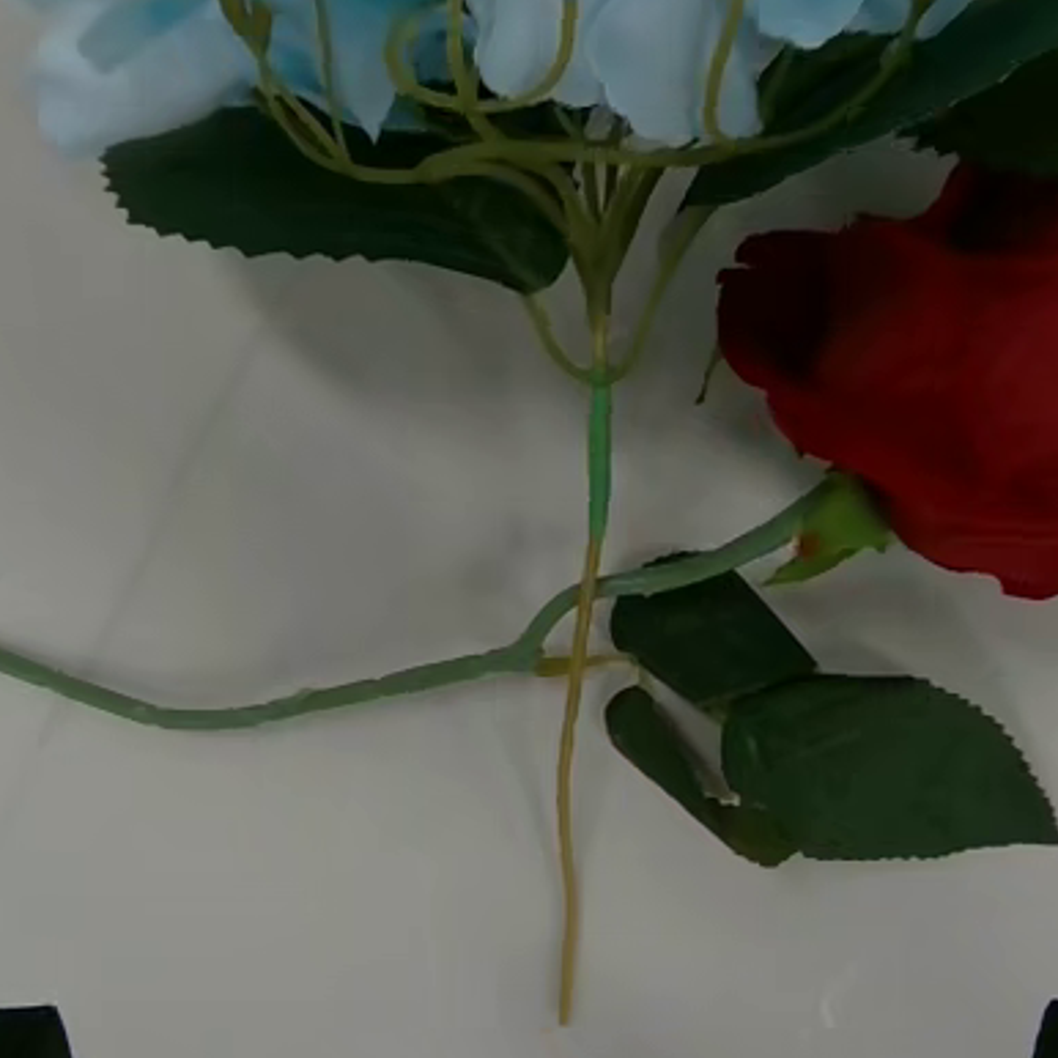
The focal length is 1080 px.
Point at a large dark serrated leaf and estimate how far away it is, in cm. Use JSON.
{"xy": [834, 766], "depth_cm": 21.0}
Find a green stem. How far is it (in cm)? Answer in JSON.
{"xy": [527, 650], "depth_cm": 24.7}
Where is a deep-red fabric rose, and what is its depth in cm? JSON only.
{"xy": [1034, 387], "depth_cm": 14.4}
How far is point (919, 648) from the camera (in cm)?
22.2
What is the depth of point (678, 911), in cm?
25.5
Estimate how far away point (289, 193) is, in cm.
17.6
